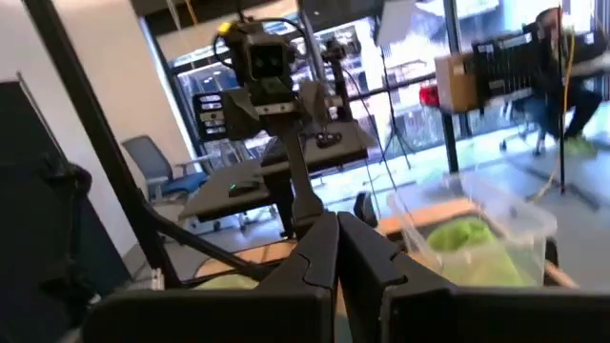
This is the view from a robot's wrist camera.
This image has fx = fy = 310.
Query: What distance is the surface at column 221, row 185 from the camera at (feet)? Number only.
Result: 4.6
Query: Tell me if the surface at column 560, row 247 is beyond 10 ft from the camera.
Result: No.
Query: From where this photo was taken, how far away is the green towel at pixel column 469, row 234 (feet)? Number only.
Result: 1.6
Query: How far off is the surface at column 109, row 93 from whoever took this picture (feet)? Number only.
Result: 10.7
Query: The surface at column 594, row 246 is how far from the camera (feet)? Number only.
Result: 5.7
Query: Straight-line distance, the surface at column 263, row 169 to the green towel at pixel column 469, row 234 (feet)? Number only.
Result: 2.6
Query: Please report the distance between the lens and the surface at column 412, row 174. Measure in feet. Number only.
Result: 10.5
